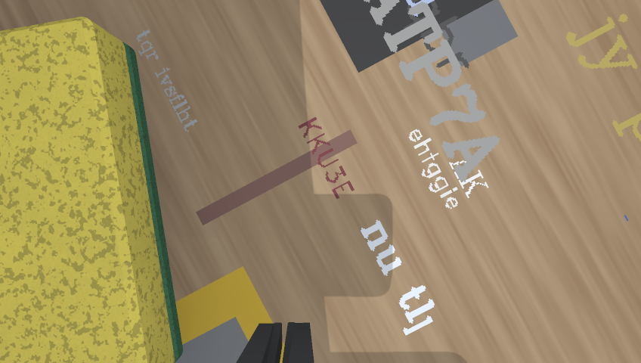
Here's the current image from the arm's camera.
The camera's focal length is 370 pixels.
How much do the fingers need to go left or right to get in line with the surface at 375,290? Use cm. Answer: The side offset from the fingertips to the surface at 375,290 works out to 3.0 centimetres to the right.
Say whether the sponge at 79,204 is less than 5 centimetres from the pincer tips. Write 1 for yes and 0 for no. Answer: 0
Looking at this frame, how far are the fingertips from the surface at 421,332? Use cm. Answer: Right now, the surface at 421,332 is 5.4 centimetres from the gripper tips.
